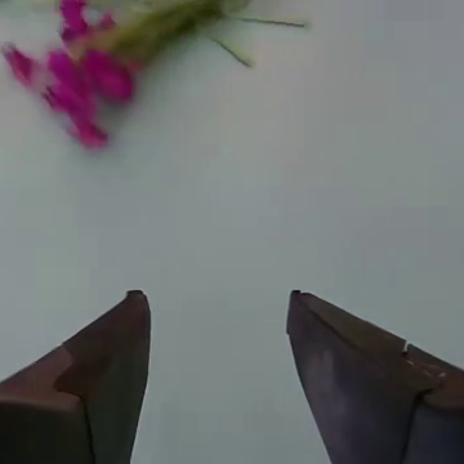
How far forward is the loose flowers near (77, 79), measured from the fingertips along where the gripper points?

About 22.2 centimetres

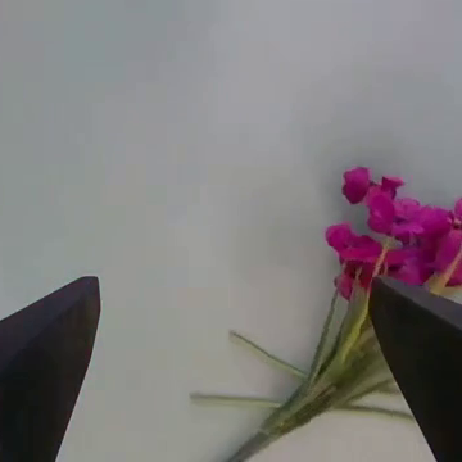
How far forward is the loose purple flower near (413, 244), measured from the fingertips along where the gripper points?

About 11.6 centimetres

